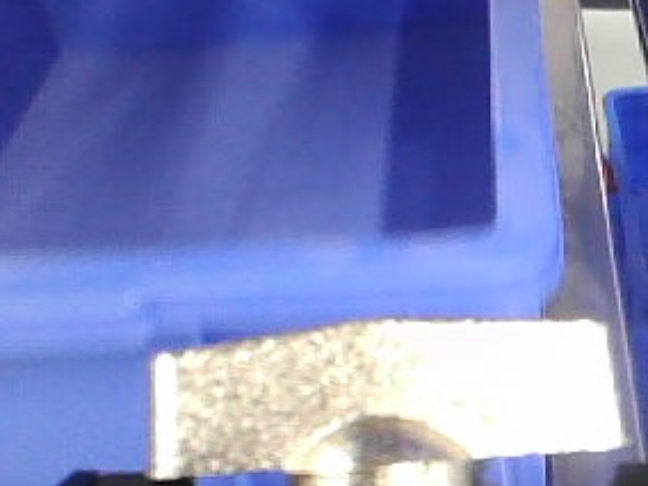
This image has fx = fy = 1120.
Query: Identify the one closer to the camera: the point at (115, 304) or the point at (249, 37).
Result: the point at (115, 304)
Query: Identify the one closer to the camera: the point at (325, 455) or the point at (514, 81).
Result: the point at (325, 455)
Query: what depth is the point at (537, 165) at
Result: 319 millimetres
